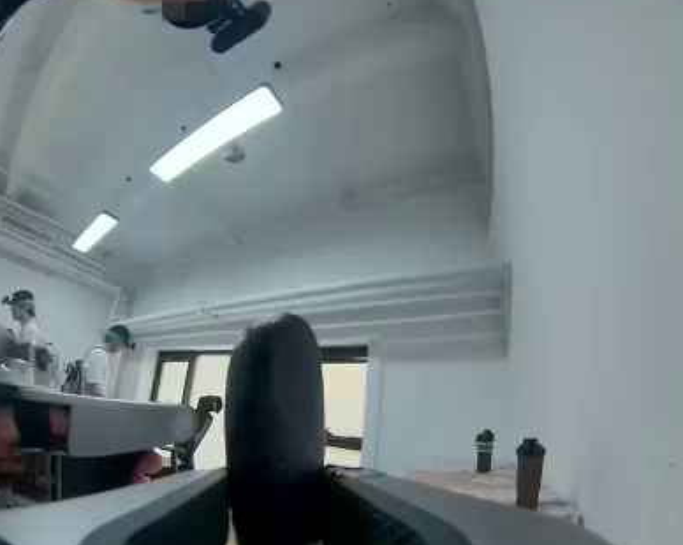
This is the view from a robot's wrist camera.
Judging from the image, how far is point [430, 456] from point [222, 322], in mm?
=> 2542 millimetres
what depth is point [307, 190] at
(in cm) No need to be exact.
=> 287 centimetres
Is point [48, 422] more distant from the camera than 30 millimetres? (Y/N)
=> Y
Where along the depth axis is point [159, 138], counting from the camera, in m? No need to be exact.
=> 2.15 metres
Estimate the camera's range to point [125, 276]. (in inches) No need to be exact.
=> 149 inches
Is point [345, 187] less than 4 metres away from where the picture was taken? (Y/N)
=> Y
